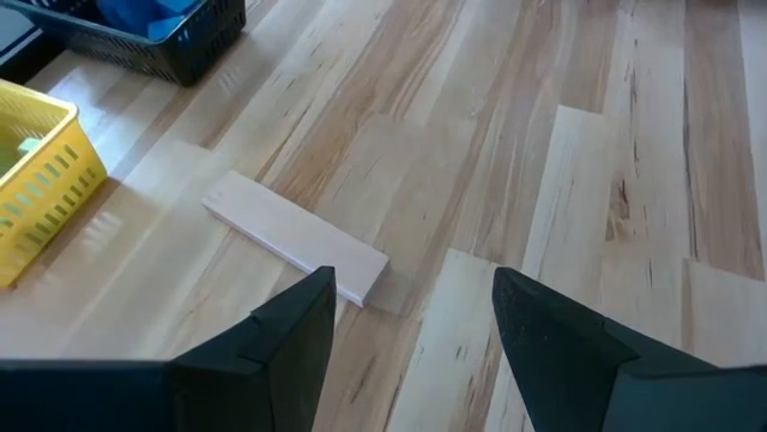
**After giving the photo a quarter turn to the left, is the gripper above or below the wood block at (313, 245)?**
Above.

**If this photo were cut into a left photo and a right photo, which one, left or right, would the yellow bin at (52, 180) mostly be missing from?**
Right.

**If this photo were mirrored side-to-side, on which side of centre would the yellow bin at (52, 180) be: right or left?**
Right.

